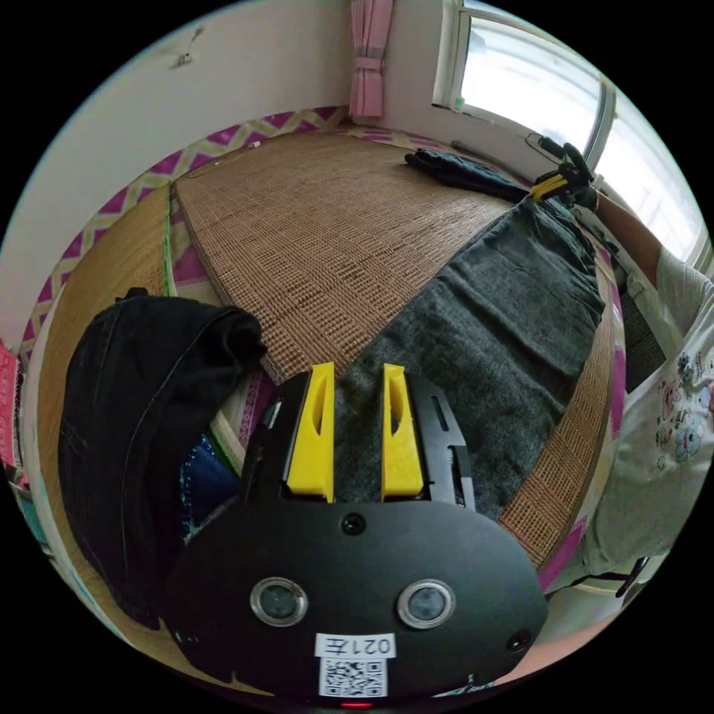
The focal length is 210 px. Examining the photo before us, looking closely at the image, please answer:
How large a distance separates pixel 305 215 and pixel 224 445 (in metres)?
0.376

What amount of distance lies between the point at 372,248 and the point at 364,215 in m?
0.109

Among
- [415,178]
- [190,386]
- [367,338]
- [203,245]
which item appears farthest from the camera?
[415,178]

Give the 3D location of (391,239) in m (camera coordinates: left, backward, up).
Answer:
(-0.044, -0.285, 0.186)

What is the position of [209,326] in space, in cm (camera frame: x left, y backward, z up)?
(13.5, -15.5, 3.2)

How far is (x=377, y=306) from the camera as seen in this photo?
227mm

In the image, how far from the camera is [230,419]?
16.8 centimetres

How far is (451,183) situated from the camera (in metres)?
0.414

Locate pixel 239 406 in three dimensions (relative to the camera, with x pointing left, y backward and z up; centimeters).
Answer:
(11.6, -17.5, -4.1)

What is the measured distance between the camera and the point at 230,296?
23.2cm

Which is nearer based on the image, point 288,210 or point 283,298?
point 283,298

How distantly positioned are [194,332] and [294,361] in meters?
0.098

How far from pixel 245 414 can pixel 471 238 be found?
0.419m

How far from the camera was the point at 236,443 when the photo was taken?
0.158m

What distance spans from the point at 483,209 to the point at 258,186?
1.888ft

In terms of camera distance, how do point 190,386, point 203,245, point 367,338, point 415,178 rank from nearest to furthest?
point 190,386
point 367,338
point 203,245
point 415,178

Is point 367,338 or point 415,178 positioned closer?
point 367,338

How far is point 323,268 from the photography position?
0.254m

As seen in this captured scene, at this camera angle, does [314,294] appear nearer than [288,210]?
Yes

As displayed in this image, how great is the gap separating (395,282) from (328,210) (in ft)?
0.729

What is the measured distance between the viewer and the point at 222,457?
147 mm

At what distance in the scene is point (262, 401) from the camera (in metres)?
0.179

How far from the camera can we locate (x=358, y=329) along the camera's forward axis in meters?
0.215
